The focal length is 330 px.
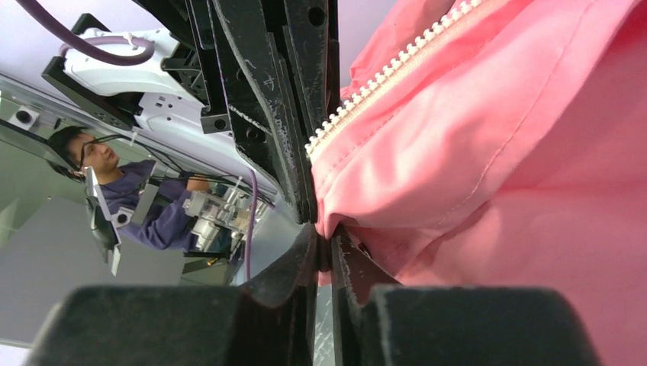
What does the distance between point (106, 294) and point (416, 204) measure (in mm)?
91

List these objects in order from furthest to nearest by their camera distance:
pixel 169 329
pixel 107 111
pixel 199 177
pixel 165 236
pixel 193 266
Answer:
pixel 193 266 → pixel 165 236 → pixel 199 177 → pixel 107 111 → pixel 169 329

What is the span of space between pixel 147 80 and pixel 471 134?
1.114 feet

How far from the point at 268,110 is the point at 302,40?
33 millimetres

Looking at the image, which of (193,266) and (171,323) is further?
(193,266)

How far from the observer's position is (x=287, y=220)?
762 millimetres

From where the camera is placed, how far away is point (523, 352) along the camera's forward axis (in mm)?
30

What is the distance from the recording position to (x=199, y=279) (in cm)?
250.1

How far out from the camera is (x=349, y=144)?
11.1 centimetres

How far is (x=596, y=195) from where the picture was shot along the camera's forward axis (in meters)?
0.139

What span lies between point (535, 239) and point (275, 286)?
0.410 ft

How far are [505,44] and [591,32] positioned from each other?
0.073ft

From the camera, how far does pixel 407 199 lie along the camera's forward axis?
105 millimetres

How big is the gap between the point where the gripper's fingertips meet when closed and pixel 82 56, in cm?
37.7

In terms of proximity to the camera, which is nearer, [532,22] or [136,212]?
[532,22]

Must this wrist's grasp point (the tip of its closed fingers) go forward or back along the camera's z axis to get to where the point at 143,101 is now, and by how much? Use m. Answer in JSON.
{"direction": "forward", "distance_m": 0.284}

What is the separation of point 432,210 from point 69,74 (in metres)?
0.444

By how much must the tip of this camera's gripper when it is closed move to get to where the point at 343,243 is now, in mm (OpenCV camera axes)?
(7, 1, -38)

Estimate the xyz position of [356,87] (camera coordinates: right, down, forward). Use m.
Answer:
(0.060, -0.199, 0.658)

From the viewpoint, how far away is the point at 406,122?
103 mm

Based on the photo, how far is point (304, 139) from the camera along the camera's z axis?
0.123 metres

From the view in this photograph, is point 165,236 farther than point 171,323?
Yes

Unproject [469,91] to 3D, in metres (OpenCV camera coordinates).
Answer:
(0.041, -0.027, 0.093)

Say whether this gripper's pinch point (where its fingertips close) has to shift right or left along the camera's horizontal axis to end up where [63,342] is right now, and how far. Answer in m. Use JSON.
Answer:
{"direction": "left", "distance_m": 0.024}

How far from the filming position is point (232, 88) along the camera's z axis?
0.159m

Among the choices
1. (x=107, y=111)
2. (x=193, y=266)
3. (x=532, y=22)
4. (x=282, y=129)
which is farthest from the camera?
(x=193, y=266)

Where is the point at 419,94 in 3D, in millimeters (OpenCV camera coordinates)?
(29, -28, 102)
